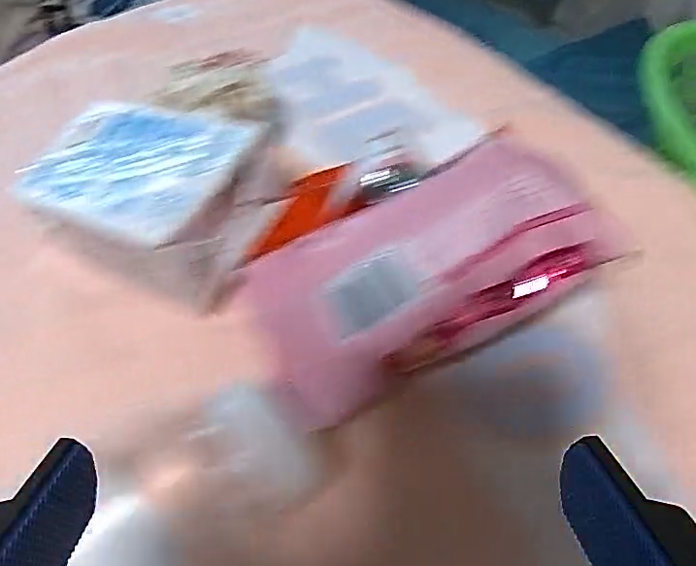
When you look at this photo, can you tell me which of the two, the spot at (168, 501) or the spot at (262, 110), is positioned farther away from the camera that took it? spot at (262, 110)
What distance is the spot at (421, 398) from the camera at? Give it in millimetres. 203
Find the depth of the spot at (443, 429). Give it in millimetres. 195
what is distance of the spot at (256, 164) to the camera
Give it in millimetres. 219
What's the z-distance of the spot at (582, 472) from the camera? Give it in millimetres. 102
